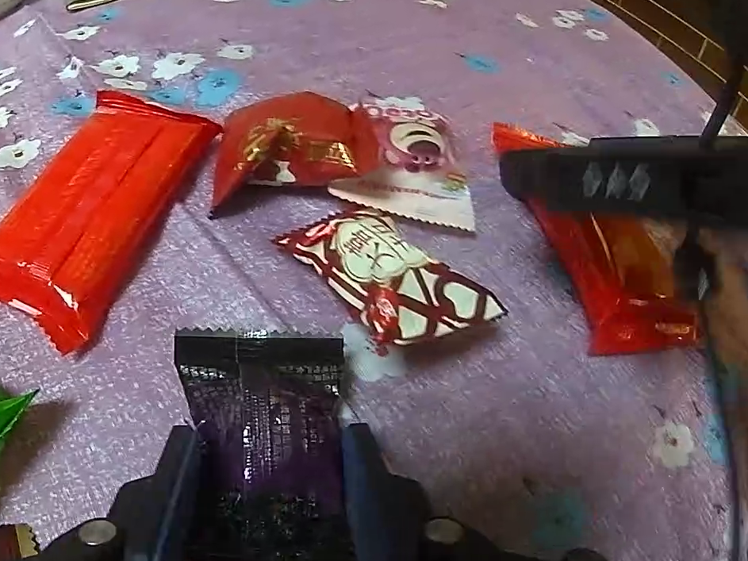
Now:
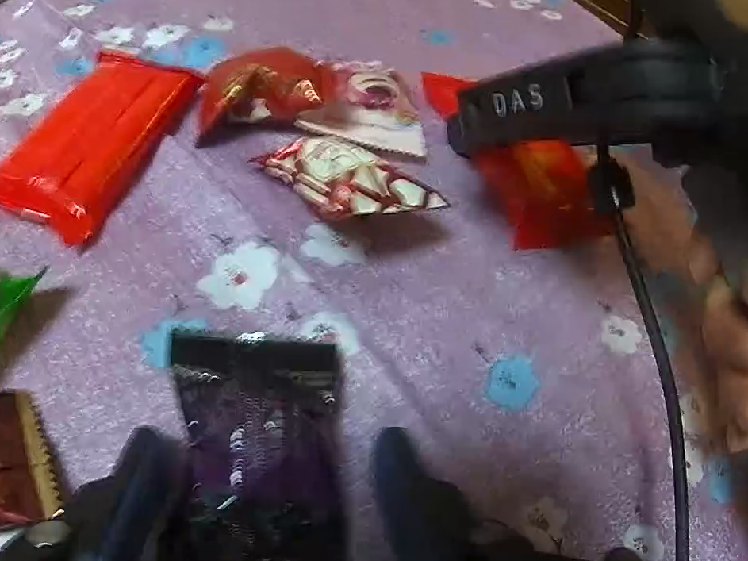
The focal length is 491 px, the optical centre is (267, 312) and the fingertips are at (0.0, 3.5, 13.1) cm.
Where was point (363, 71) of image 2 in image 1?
[404, 121]
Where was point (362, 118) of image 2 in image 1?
[404, 183]
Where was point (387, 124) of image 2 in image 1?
[432, 191]
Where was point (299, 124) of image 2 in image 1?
[330, 191]
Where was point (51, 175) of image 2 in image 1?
[43, 260]
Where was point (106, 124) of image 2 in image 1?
[106, 191]
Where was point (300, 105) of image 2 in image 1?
[332, 173]
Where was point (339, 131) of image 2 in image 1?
[376, 201]
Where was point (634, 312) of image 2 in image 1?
[691, 416]
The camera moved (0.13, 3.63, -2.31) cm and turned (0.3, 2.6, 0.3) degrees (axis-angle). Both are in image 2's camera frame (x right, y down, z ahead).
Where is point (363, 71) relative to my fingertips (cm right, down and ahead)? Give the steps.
Match in image 1: (404, 121)
Lens distortion: too large to triangulate
Depth by eye ≈ 20.3 cm
Right of the camera ≈ 4.4 cm
Down from the camera ≈ -11.1 cm
From the fingertips = (right, down, depth) - fingertips = (4.4, -11.1, 20.3) - (0.0, 3.5, 13.1) = (4.4, -14.6, 7.2) cm
Between the fingers? no
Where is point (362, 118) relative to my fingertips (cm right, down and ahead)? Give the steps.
Match in image 1: (404, 183)
Lens distortion: too large to triangulate
Depth by eye ≈ 19.5 cm
Right of the camera ≈ 4.1 cm
Down from the camera ≈ -8.3 cm
From the fingertips = (right, down, depth) - fingertips = (4.1, -8.3, 19.5) - (0.0, 3.5, 13.1) = (4.1, -11.8, 6.4) cm
Between the fingers? no
